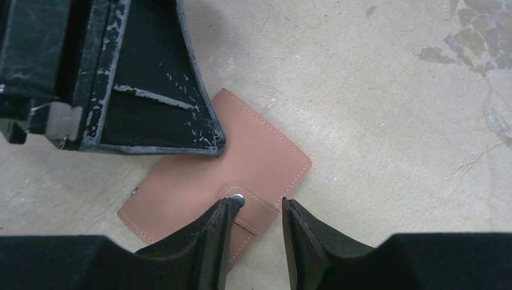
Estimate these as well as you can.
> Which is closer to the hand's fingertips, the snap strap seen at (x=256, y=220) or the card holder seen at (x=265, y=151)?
Between the snap strap seen at (x=256, y=220) and the card holder seen at (x=265, y=151), the end effector is closest to the snap strap.
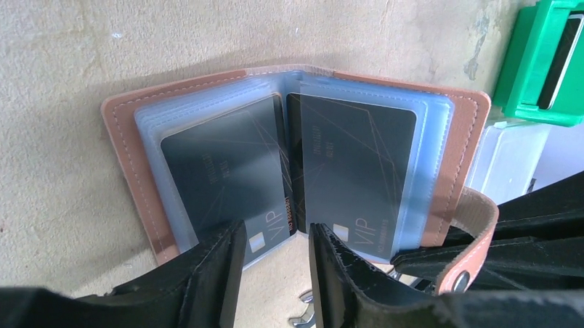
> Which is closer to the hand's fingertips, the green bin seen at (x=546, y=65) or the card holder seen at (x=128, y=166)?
Between the green bin seen at (x=546, y=65) and the card holder seen at (x=128, y=166), the end effector is closest to the card holder.
